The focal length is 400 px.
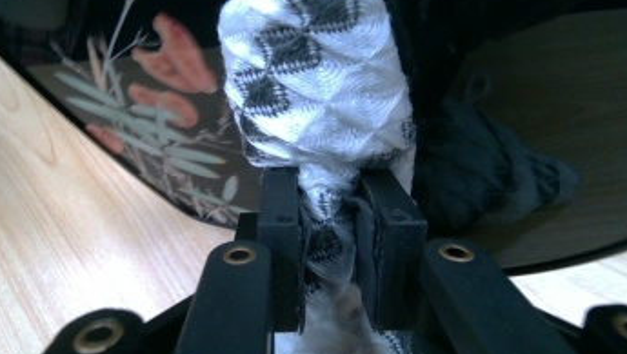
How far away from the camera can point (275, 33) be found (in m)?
0.072

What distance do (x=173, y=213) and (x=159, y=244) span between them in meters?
0.015

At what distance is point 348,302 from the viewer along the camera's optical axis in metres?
0.092

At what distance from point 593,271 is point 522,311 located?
122mm

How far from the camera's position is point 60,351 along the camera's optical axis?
5.2 cm

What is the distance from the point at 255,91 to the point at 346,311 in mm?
53

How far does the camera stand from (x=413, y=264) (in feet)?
0.250

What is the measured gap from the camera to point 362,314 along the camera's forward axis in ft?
0.305

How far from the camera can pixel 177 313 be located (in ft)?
0.218

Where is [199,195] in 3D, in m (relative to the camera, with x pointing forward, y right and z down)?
(0.154, -0.045, 0.007)

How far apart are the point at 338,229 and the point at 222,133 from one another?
2.12 inches

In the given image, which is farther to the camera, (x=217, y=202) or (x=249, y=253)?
(x=217, y=202)

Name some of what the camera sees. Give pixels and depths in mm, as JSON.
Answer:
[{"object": "cloth", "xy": [313, 80], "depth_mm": 76}]

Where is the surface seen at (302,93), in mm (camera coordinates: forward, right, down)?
(77, -2, -16)

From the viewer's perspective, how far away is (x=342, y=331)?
3.64 inches

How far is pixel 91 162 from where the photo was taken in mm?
186

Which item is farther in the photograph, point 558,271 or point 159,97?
point 558,271

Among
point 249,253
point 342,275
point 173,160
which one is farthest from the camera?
point 173,160
